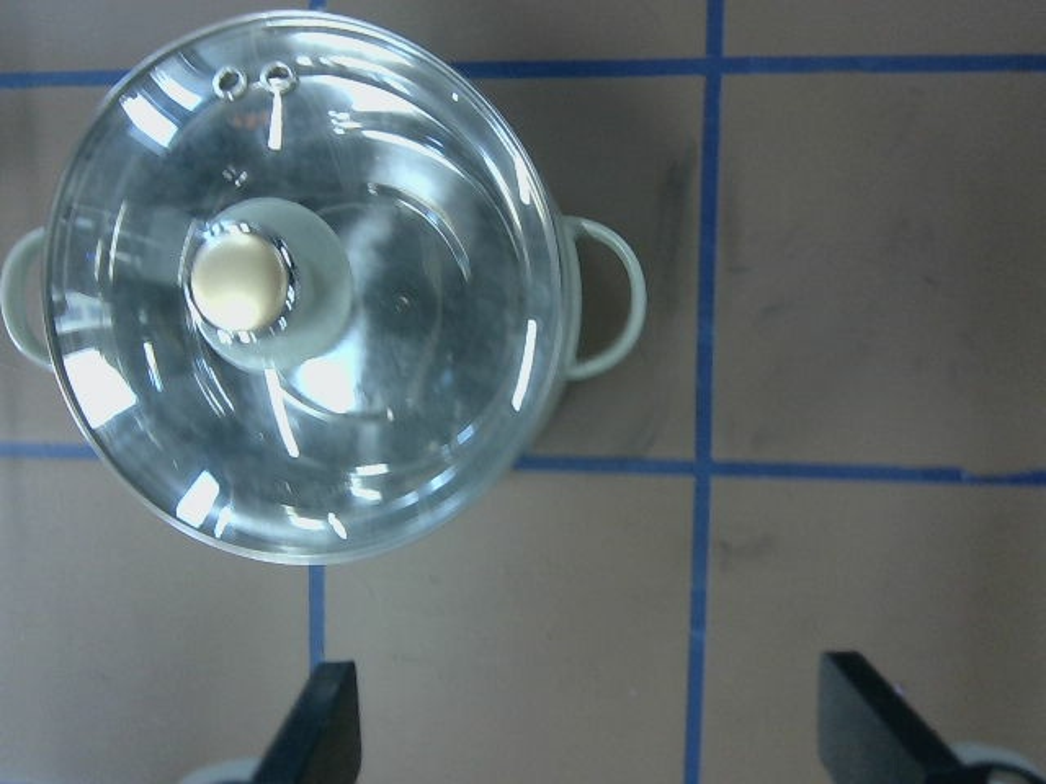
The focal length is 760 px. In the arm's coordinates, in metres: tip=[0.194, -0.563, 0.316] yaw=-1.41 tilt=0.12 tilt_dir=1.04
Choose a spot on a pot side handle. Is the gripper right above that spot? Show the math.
Pot side handle: pixel (26, 252)
Where the gripper would land: (594, 475)
Error right in the image: about -0.296 m
Error up in the image: about 0.132 m
Image right, in the arm's axes = (cos(yaw), sin(yaw)) = (cos(-1.41), sin(-1.41)) = (0.160, -0.987)
Image up, in the arm's axes = (-sin(yaw), cos(yaw)) = (0.987, 0.160)
Move = error right * image right + error up * image up = -0.296 * (0.160, -0.987) + 0.132 * (0.987, 0.160) = (0.083, 0.313) m
New position = tip + move = (0.194, -0.563) + (0.083, 0.313) = (0.277, -0.250) m
Distance to move = sqrt(0.083^2 + 0.313^2) = 0.324 m
Lined up (within 0.02 m)? 0.324 >= 0.02, so no
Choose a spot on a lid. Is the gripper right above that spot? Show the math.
Lid: pixel (306, 325)
Where the gripper would land: (594, 475)
Error right in the image: about -0.104 m
Error up in the image: about 0.083 m
Image right, in the arm's axes = (cos(yaw), sin(yaw)) = (cos(-1.41), sin(-1.41)) = (0.160, -0.987)
Image up, in the arm's axes = (-sin(yaw), cos(yaw)) = (0.987, 0.160)
Move = error right * image right + error up * image up = -0.104 * (0.160, -0.987) + 0.083 * (0.987, 0.160) = (0.065, 0.116) m
New position = tip + move = (0.194, -0.563) + (0.065, 0.116) = (0.259, -0.447) m
Distance to move = sqrt(0.065^2 + 0.116^2) = 0.133 m
Lined up (within 0.02 m)? 0.133 >= 0.02, so no
